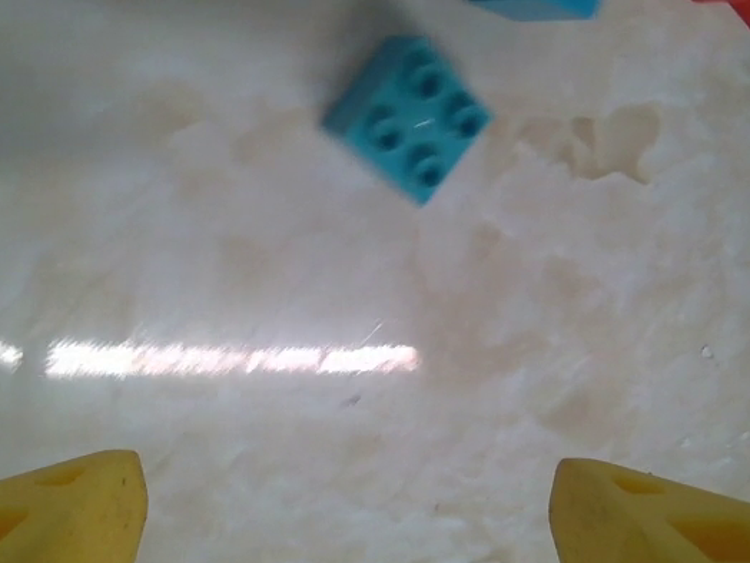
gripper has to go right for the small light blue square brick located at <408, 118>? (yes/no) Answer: yes
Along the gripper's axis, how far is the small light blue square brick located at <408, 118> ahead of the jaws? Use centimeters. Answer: The small light blue square brick located at <408, 118>: 7.7 cm.
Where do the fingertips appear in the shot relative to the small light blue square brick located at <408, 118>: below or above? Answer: In the shot, the fingertips are below the small light blue square brick located at <408, 118>.
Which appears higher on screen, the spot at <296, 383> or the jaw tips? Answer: In the picture, the spot at <296, 383> appears higher than the jaw tips.
